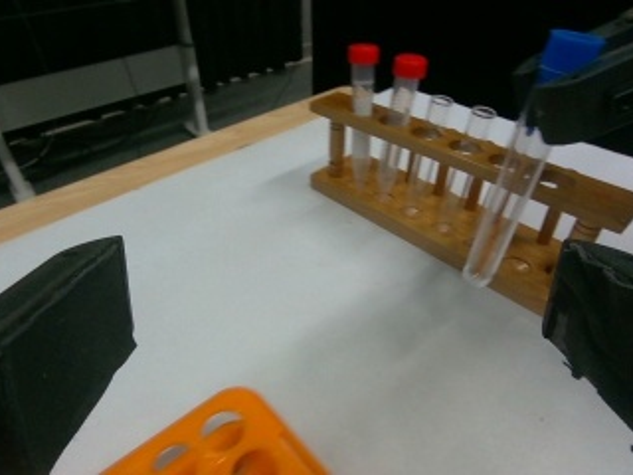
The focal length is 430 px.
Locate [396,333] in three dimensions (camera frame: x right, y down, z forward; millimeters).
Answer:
(51, 62, 279)

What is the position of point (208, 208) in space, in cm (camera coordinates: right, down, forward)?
(-9.9, -2.6, 39.0)

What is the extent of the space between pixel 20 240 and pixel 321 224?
25.8 centimetres

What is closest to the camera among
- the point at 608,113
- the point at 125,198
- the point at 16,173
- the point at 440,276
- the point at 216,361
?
the point at 608,113

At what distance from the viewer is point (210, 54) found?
2.231m

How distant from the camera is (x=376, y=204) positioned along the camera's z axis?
367 millimetres

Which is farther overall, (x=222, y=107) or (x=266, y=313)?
(x=222, y=107)

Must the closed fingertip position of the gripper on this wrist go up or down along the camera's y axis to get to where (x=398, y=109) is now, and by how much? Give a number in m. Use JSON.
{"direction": "up", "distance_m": 0.101}

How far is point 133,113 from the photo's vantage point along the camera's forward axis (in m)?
2.124

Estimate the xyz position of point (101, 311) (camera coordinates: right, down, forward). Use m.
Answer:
(-0.038, 0.013, 0.074)

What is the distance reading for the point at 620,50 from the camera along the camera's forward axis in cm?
14.6

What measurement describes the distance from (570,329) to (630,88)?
0.101 metres

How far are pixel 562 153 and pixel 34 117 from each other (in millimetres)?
1661

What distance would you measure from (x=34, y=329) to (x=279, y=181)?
0.374m

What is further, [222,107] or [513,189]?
[222,107]

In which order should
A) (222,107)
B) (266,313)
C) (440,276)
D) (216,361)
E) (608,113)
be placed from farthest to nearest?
1. (222,107)
2. (440,276)
3. (266,313)
4. (216,361)
5. (608,113)

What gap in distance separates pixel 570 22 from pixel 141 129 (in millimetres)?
1739

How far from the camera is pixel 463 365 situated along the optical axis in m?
0.261

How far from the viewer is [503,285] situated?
302 millimetres

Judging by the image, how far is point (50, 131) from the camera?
1.890m

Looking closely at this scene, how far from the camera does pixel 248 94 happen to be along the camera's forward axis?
2301mm

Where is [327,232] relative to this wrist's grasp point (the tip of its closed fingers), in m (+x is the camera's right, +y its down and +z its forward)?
(0.004, -0.012, 0.247)

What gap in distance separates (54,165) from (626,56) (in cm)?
199.3

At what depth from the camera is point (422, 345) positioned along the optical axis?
27.2 cm

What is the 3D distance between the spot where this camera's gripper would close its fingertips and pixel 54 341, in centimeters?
6.8

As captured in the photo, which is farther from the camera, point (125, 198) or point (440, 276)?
point (125, 198)

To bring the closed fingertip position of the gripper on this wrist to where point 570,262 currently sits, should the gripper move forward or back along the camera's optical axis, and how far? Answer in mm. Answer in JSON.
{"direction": "back", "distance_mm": 32}
